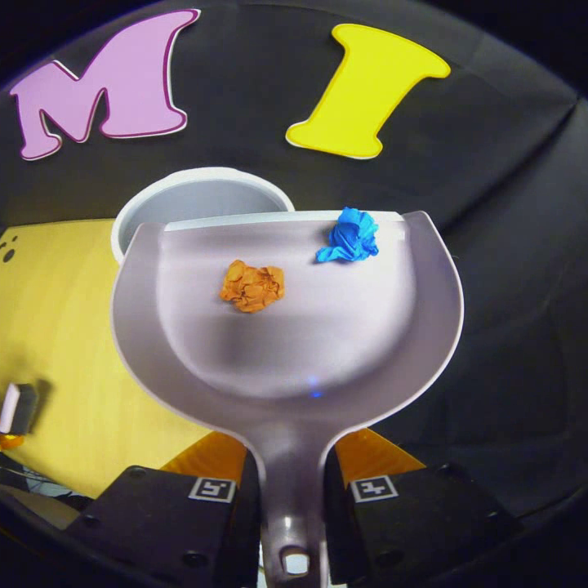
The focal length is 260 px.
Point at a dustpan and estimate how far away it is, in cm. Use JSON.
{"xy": [288, 343], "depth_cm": 16.0}
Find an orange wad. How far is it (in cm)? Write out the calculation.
Pixel: (253, 285)
Edge pixels: (222, 282), (284, 294)
Apparent span = √((284 − 222)² + (294 − 282)²) = 63 px
Real span ≈ 4.1 cm
Depth = focal length × real span / apparent span = 260 × 4.1 / 63 = 16.9 cm
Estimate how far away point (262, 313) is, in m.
0.166
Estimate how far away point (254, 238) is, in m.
0.175
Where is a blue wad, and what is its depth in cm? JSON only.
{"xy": [348, 236], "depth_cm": 16.6}
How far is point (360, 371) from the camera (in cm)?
15.1
